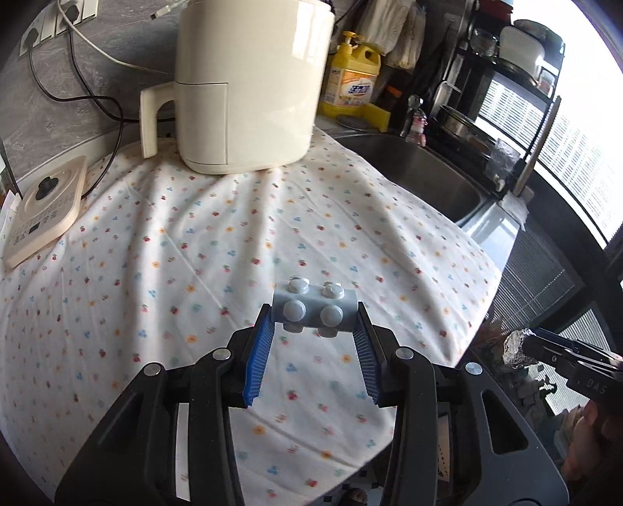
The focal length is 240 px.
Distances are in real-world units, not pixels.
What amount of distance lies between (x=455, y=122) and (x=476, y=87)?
0.287 m

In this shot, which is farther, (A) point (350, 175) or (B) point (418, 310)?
(A) point (350, 175)

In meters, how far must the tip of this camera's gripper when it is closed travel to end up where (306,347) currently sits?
0.064

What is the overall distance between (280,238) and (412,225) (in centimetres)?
16.8

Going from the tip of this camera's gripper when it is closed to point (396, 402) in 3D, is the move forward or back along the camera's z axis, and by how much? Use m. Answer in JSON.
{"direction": "back", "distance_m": 0.069}

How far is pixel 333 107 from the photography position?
531mm

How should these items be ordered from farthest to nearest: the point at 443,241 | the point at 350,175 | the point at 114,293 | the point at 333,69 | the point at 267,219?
the point at 333,69, the point at 350,175, the point at 443,241, the point at 267,219, the point at 114,293

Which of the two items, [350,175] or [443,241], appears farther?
[350,175]

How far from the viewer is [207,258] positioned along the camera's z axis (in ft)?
0.713

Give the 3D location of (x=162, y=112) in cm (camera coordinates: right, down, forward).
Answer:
(-29.6, -27.2, 35.1)

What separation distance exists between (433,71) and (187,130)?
27.09 inches

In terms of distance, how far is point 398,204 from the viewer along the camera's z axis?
30.7cm

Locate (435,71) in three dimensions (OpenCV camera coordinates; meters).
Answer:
(0.369, -0.528, 0.493)

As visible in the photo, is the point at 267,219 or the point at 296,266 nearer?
the point at 296,266

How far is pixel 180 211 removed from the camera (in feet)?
0.821

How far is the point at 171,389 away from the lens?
0.060m

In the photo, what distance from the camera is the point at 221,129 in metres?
0.246

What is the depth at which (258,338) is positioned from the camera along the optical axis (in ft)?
0.289

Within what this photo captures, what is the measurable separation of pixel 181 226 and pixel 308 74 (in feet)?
0.789

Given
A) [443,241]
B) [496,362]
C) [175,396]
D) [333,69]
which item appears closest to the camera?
[175,396]

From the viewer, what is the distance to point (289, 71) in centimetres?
22.6

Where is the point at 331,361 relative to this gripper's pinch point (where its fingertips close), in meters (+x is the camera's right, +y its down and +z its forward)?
(0.016, 0.053, 0.043)

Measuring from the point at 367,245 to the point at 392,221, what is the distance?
49 mm

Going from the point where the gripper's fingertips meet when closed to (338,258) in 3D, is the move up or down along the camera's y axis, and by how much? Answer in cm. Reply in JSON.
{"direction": "up", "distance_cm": 2.5}

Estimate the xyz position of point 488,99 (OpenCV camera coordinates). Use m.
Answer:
(0.622, -0.527, 0.537)

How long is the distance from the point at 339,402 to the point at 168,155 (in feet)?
1.289

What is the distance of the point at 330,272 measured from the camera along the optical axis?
0.762 feet
